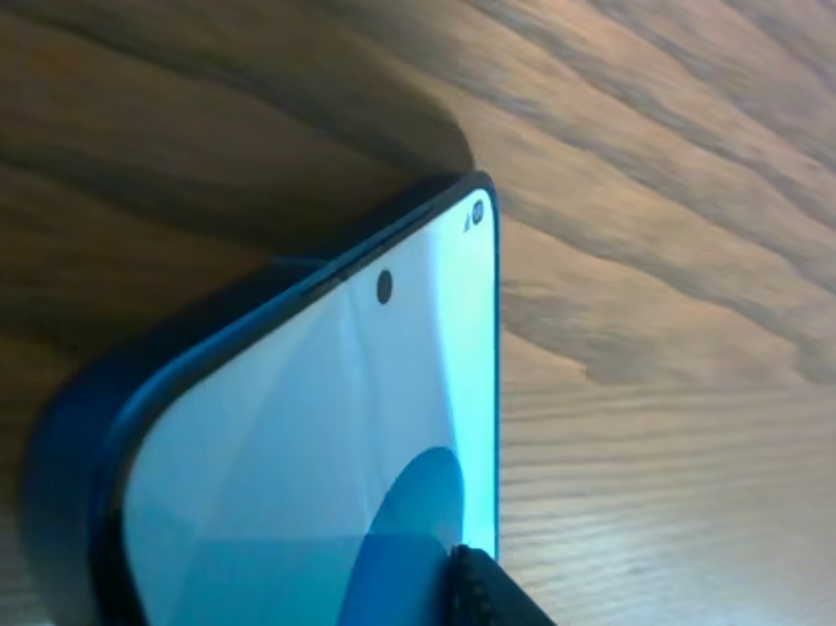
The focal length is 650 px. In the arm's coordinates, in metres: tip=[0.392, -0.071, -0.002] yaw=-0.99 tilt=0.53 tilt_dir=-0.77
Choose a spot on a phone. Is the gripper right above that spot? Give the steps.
Phone: at (263, 468)
Where the gripper would land: (330, 586)
Error right in the picture: about -0.017 m
Error up in the picture: about 0.033 m
Picture right, in the arm's axes = (cos(yaw), sin(yaw)) = (cos(-0.99), sin(-0.99)) = (0.549, -0.836)
Picture up, in the arm's axes = (-sin(yaw), cos(yaw)) = (0.836, 0.549)
Move = error right * picture right + error up * picture up = -0.017 * (0.549, -0.836) + 0.033 * (0.836, 0.549) = (0.018, 0.032) m
Goal = tip + move = (0.392, -0.071) + (0.018, 0.032) = (0.410, -0.039) m
Distance to move = sqrt(0.018^2 + 0.032^2) = 0.037 m
Lined up (within 0.02 m)? 0.037 >= 0.02, so no
